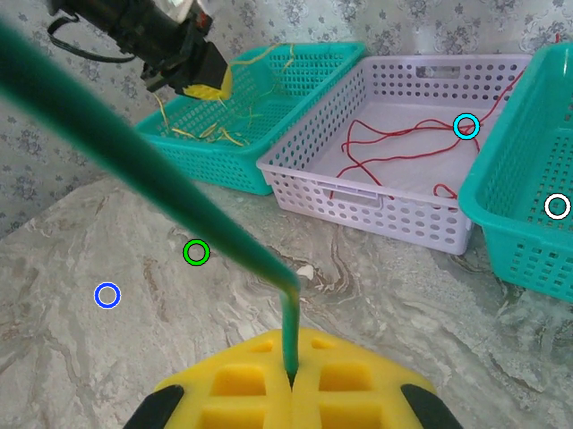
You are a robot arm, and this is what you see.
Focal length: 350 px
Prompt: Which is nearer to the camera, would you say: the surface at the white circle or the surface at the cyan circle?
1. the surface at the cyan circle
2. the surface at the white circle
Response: 2

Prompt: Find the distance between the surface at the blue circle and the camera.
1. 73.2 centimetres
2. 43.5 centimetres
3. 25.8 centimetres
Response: 2

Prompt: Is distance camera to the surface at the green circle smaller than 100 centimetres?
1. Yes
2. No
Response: 1

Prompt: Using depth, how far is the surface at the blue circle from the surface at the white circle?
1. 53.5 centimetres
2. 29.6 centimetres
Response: 1

